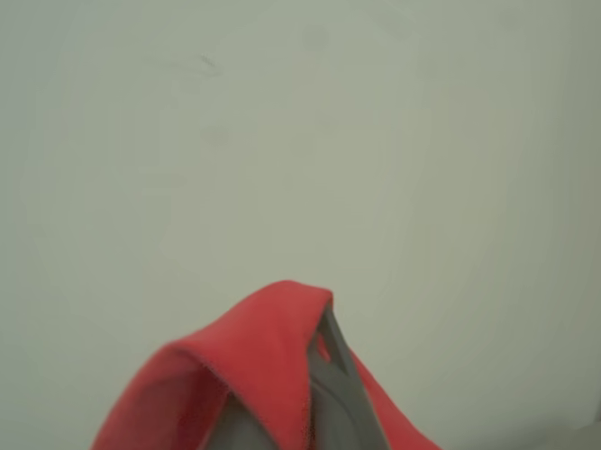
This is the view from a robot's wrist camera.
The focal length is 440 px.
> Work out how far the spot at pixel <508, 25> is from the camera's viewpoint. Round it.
51 centimeters
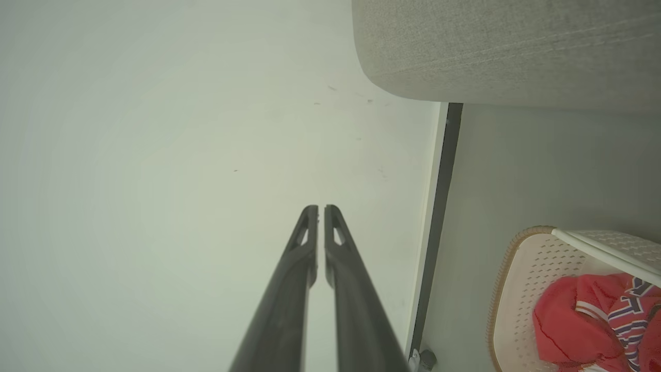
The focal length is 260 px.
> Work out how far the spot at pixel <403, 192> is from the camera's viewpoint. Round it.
70 centimeters
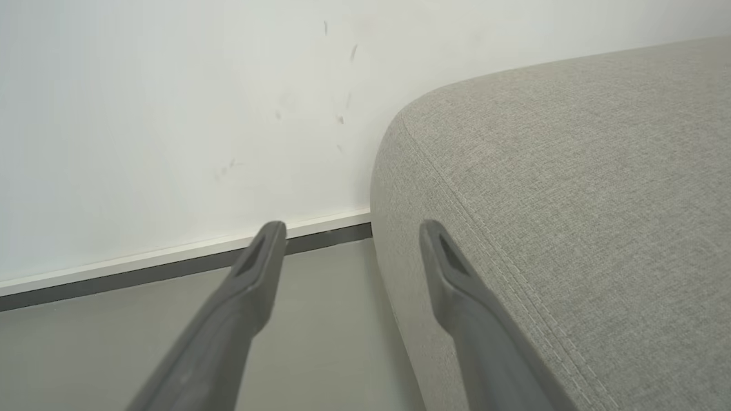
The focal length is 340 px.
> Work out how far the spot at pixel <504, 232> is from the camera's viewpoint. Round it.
19 centimeters
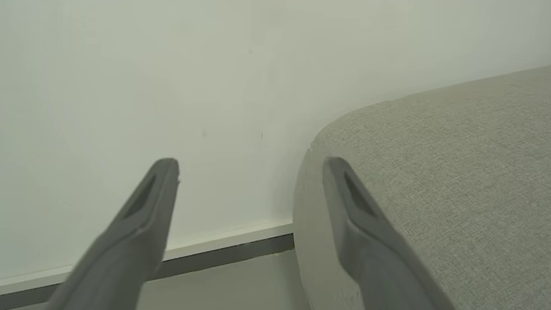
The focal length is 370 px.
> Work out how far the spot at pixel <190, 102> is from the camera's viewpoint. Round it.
50 centimeters
